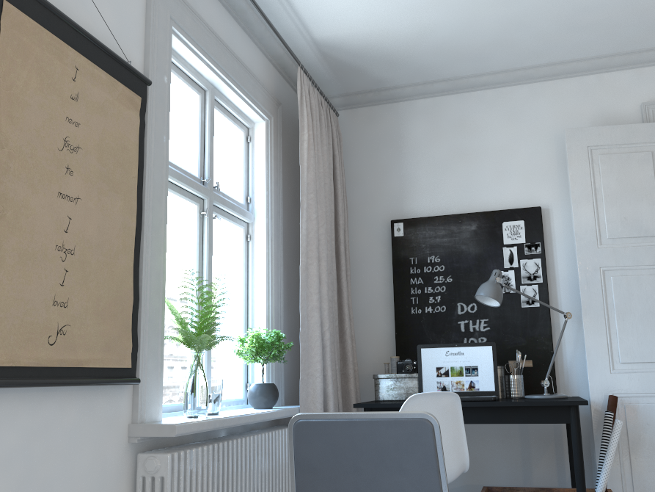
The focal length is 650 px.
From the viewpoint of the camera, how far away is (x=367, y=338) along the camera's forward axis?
424cm

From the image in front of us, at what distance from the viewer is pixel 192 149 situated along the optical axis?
3131 millimetres

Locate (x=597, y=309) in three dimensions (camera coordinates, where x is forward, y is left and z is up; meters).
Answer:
(3.70, -1.55, -0.36)

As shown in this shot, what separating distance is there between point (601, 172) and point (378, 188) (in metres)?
1.40

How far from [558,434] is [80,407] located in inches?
111

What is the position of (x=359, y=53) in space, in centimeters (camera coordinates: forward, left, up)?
(396, -19, 116)

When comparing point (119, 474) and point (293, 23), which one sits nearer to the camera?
point (119, 474)

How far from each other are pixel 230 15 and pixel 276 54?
50cm

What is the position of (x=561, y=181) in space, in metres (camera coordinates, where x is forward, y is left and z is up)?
(4.06, -1.47, 0.41)

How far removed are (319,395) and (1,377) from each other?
78.0 inches

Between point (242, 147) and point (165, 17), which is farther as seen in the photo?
point (242, 147)

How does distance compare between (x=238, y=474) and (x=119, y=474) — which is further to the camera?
(x=238, y=474)

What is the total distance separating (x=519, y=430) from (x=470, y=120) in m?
2.00

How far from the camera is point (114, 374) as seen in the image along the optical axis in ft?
7.05

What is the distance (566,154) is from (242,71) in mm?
1986

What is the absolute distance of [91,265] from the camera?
207cm

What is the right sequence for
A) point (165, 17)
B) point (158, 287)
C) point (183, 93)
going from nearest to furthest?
point (158, 287) < point (165, 17) < point (183, 93)

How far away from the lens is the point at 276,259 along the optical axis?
3679 millimetres

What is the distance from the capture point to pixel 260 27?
11.7 feet

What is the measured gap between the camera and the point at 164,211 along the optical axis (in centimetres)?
256

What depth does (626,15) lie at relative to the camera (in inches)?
141

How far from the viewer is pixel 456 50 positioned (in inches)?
155

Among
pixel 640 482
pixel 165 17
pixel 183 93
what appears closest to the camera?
pixel 165 17
